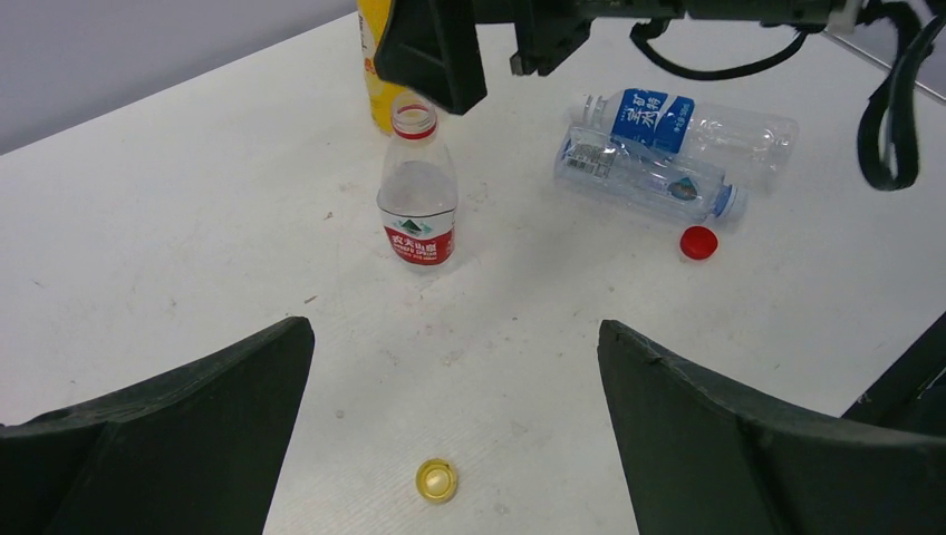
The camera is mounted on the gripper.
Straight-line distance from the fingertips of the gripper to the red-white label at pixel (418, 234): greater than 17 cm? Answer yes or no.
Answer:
yes
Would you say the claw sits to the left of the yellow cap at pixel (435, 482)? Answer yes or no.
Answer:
no
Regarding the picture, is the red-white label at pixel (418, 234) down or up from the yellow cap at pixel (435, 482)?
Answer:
up
